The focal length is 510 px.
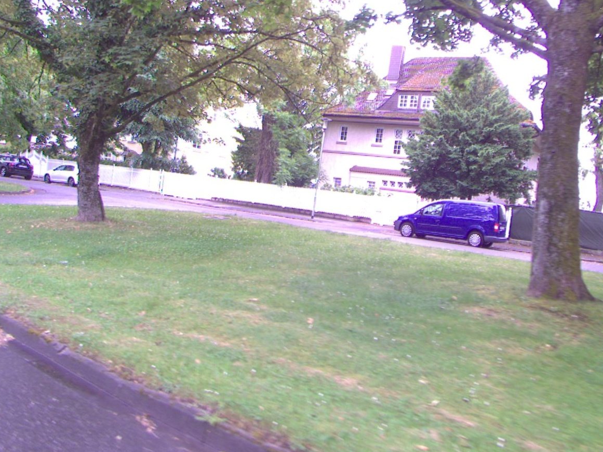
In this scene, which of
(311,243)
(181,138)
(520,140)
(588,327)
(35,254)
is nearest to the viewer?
(588,327)

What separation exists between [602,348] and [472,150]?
66.4 ft

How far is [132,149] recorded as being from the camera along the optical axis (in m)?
54.5

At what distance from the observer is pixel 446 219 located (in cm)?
2038

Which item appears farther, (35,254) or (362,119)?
(362,119)

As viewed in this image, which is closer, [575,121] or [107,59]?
[575,121]

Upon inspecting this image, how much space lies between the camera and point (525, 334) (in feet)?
18.4

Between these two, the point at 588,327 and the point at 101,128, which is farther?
the point at 101,128

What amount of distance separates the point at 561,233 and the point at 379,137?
98.2 ft

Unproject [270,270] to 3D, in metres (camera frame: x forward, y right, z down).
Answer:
(9.32, -0.52, 0.76)

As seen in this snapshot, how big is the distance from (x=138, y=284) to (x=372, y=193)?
79.1 feet

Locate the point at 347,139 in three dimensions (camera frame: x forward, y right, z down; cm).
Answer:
(3732, 342, -606)

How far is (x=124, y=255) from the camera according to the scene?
394 inches

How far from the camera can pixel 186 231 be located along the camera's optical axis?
13.9m

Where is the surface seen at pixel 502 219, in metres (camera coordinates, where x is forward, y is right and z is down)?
(19.52, 7.99, -0.23)

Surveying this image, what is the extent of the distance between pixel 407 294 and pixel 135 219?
10.5 meters

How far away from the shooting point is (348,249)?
41.1ft

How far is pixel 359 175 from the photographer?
36.5 meters

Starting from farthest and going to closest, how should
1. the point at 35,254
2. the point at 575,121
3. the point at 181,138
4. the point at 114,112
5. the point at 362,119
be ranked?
the point at 181,138 → the point at 362,119 → the point at 114,112 → the point at 35,254 → the point at 575,121

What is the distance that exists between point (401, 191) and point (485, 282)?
2602cm

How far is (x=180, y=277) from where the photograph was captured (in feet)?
27.3

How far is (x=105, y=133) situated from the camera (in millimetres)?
13195

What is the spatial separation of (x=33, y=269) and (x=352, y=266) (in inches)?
201
